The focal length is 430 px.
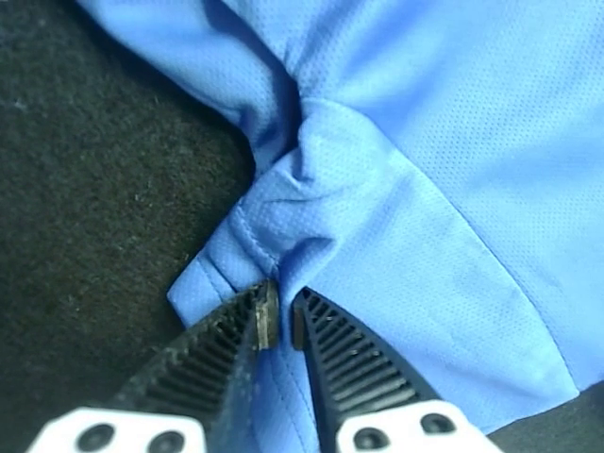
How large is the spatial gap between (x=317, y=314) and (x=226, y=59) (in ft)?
0.233

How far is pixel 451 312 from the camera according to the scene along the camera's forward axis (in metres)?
0.142

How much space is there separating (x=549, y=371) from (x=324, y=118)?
12.0 centimetres

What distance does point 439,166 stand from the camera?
12.9 cm

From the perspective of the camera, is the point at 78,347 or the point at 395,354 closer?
the point at 395,354

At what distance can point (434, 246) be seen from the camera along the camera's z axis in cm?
13.6

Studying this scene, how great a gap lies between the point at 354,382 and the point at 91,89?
10.2 centimetres

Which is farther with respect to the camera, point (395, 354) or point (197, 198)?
point (197, 198)

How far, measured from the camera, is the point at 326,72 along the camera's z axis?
0.113 meters

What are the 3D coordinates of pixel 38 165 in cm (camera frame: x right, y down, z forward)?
(-7.3, -1.5, 12.1)

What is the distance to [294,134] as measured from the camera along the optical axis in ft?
0.392

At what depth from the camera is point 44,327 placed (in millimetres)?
130

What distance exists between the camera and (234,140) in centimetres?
12.8

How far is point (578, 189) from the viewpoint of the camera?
13.8 centimetres

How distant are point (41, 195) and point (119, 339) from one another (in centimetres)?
4.9

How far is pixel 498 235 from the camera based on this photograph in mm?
138

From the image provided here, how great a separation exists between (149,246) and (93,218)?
1.8cm

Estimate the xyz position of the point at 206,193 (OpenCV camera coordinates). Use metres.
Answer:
(-0.028, -0.008, 0.130)

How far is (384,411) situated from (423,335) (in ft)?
0.222

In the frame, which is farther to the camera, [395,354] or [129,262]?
[129,262]

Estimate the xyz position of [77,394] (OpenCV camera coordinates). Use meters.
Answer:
(-0.070, 0.055, 0.136)
